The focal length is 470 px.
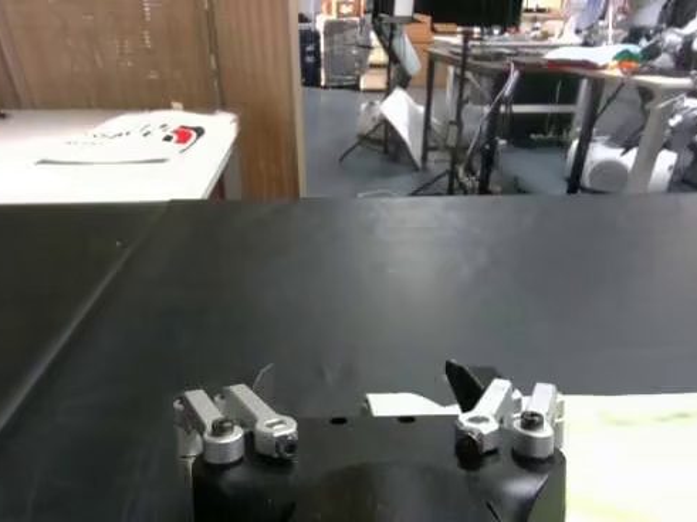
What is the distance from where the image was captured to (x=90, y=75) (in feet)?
3.79

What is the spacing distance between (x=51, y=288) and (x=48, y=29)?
3.325 ft

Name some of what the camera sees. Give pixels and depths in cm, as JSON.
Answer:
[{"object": "shirt", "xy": [684, 456], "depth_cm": 24.3}]

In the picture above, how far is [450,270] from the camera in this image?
0.42 metres

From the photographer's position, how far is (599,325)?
1.161 ft

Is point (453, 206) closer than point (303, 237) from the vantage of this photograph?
No

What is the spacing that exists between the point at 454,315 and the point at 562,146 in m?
3.77

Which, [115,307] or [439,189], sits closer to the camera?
[115,307]

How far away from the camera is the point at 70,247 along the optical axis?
452 millimetres

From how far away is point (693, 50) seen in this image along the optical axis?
2.31 metres

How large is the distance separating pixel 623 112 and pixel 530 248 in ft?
11.39

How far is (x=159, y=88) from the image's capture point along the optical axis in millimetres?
1214

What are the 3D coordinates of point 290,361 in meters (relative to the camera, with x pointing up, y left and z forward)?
(-0.067, 0.039, 0.313)

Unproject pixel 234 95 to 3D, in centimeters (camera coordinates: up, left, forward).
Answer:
(42.0, 28.9, 118.5)

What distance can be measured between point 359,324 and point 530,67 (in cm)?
196.7

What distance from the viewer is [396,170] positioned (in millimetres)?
3144

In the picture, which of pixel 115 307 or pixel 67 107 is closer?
pixel 115 307

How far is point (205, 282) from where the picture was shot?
39.8cm
